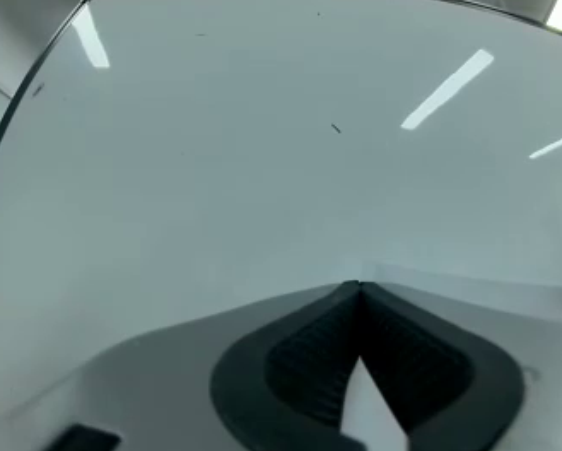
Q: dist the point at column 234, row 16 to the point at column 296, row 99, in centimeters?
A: They're about 16.3 cm apart.
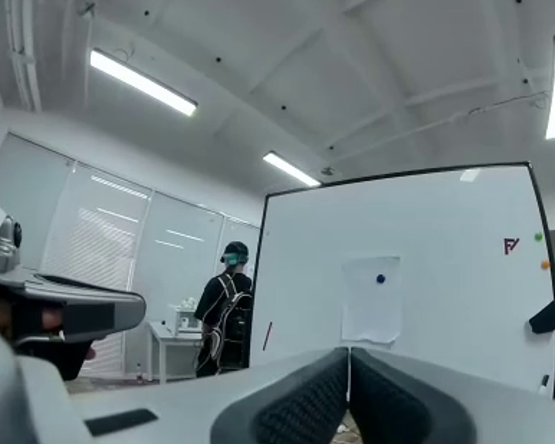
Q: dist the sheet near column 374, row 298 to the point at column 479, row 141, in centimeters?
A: They're about 381.2 cm apart.
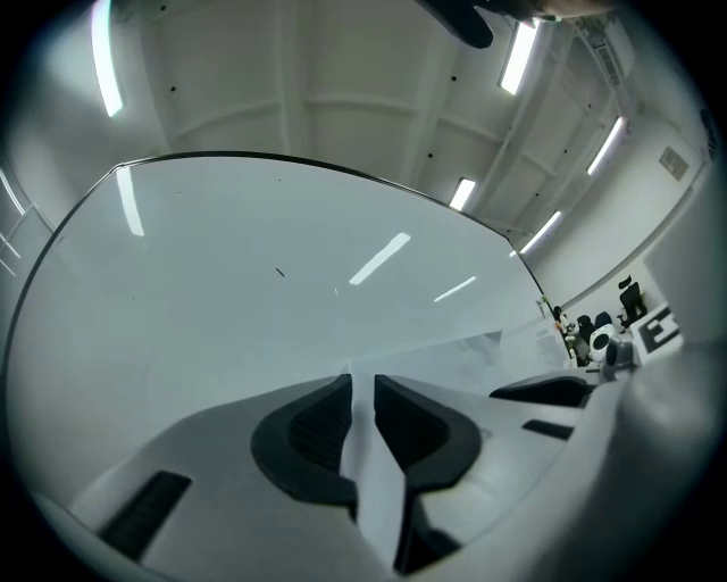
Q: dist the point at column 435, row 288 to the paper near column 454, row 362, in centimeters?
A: They're about 8.8 cm apart.
